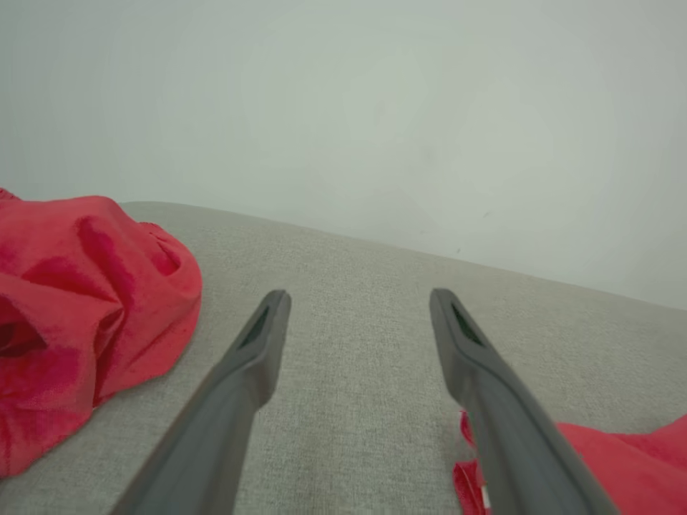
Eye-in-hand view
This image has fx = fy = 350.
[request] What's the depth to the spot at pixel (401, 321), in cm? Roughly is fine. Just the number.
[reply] 28
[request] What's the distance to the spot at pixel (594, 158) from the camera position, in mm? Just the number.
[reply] 634
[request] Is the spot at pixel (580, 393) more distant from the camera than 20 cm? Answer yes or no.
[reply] yes
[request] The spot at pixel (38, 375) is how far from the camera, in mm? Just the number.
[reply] 154
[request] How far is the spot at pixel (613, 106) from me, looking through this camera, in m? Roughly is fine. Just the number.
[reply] 0.59
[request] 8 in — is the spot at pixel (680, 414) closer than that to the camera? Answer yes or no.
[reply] no
